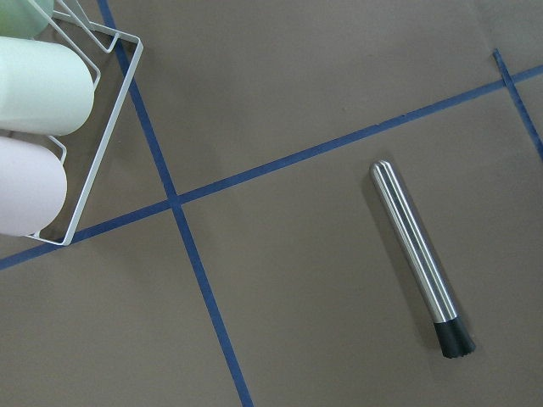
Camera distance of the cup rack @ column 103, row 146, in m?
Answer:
0.41 m
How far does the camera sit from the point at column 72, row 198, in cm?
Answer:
40 cm
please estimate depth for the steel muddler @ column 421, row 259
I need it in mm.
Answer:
406 mm
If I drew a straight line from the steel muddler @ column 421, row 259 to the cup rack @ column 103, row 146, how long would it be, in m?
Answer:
0.35 m
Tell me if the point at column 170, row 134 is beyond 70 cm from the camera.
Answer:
no
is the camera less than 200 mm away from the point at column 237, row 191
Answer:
no
